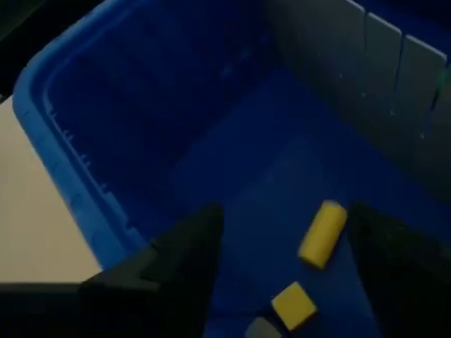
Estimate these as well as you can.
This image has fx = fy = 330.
The answer for where the yellow cylinder is vertically in the image relative to the yellow block at (293, 306) is up.
In image terms, to be aligned with the gripper, the yellow block at (293, 306) must travel to the left.
